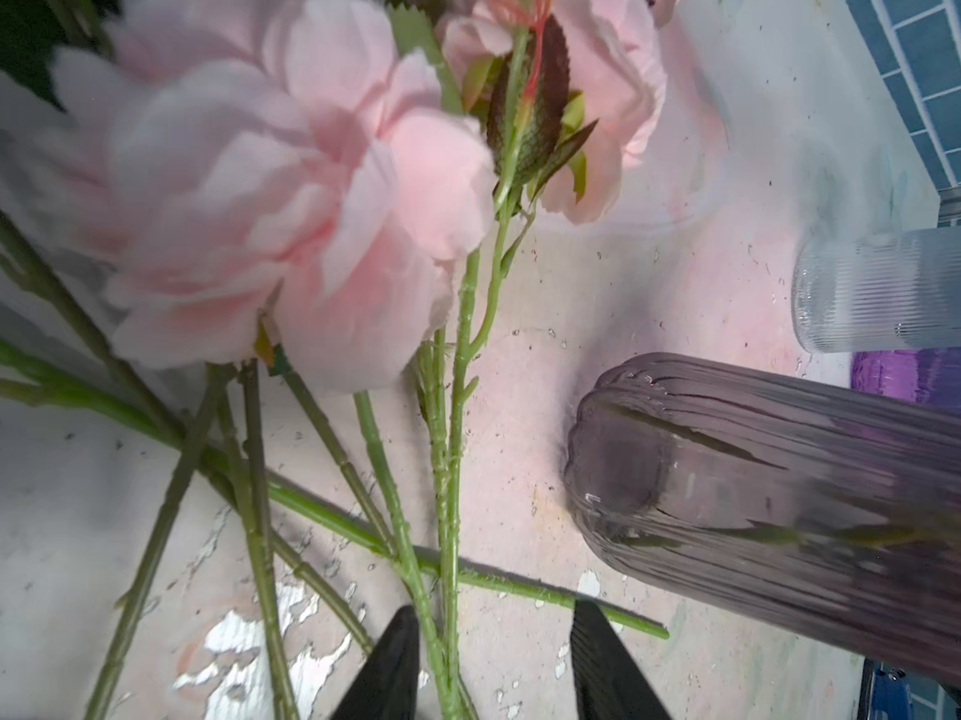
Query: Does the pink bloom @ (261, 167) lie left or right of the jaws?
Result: left
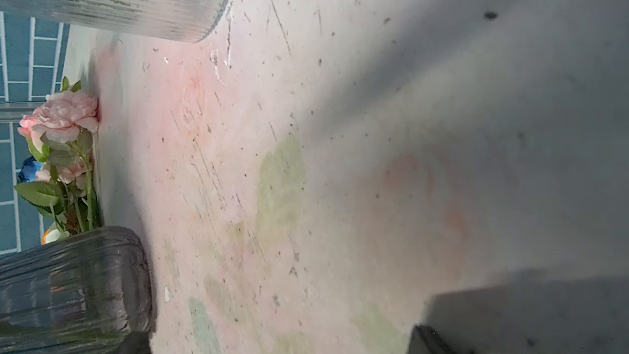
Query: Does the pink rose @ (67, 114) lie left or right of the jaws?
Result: left
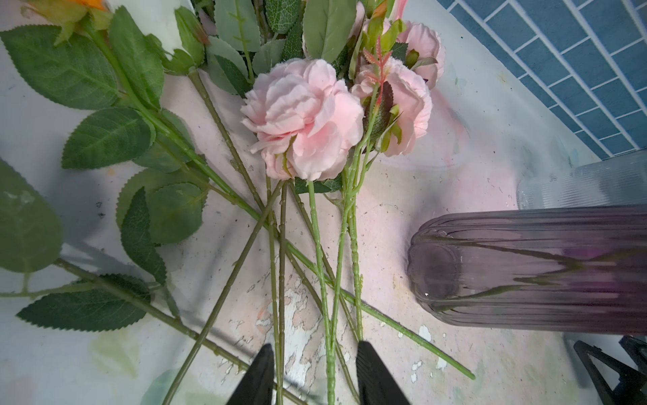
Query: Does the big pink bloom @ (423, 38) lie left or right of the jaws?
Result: right
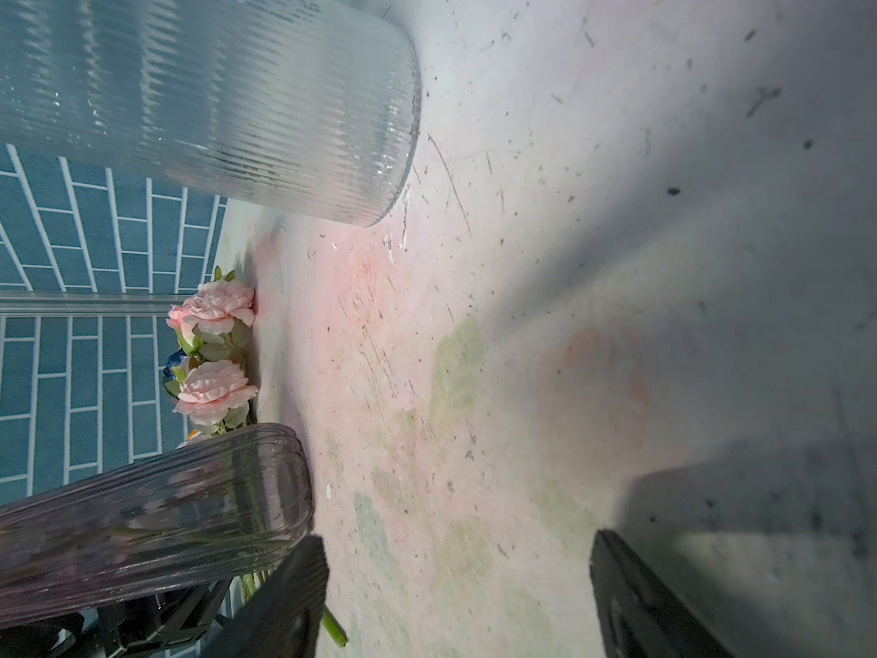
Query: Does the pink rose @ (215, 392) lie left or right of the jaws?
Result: left
